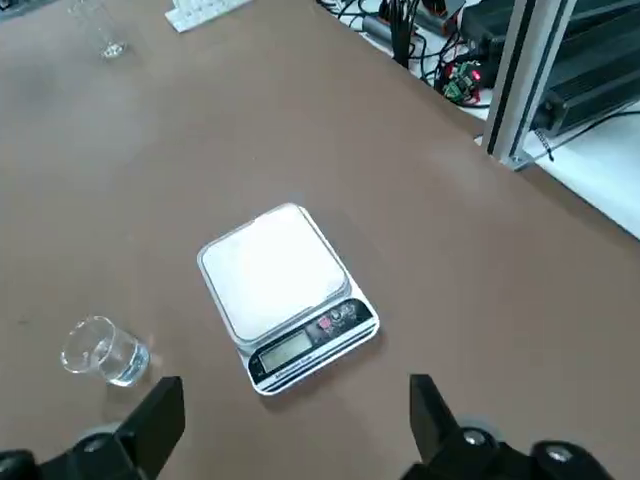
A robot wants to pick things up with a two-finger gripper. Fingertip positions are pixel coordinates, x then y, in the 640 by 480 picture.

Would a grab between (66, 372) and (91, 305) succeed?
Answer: No

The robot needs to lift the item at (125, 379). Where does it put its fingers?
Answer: [[80, 388], [128, 320]]

